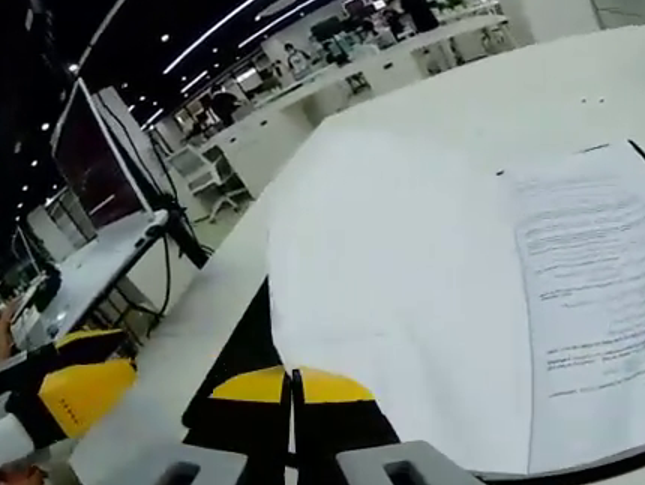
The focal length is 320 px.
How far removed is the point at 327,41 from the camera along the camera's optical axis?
4817mm

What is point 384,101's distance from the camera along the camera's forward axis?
2.871 feet

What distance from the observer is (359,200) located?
448mm

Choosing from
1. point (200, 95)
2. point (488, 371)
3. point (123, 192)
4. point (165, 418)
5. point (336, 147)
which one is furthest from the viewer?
point (200, 95)

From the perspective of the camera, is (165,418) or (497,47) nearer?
(165,418)

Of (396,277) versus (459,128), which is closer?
(396,277)

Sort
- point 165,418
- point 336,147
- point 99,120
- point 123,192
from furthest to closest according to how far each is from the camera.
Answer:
point 336,147
point 123,192
point 99,120
point 165,418

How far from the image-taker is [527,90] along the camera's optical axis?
45.6cm

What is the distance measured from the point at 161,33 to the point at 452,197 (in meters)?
5.164

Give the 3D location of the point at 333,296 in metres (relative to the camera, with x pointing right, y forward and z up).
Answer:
(0.011, 0.306, -0.053)

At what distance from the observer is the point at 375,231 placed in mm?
360

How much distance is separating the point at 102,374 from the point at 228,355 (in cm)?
21.1

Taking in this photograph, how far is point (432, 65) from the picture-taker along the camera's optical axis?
3806 millimetres

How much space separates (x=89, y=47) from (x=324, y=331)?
159.36 inches

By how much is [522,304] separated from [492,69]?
0.736 meters

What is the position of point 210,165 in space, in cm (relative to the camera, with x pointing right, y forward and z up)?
(-109.1, 292.0, 75.7)

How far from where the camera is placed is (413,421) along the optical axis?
16.7 centimetres

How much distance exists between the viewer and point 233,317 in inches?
14.35

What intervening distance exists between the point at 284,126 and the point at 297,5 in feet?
14.504

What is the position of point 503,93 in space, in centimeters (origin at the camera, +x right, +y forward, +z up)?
(36.2, 49.7, 28.2)

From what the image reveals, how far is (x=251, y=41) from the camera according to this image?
16.529 feet

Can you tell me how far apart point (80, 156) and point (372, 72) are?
211.0 centimetres

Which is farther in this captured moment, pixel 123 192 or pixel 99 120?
pixel 123 192
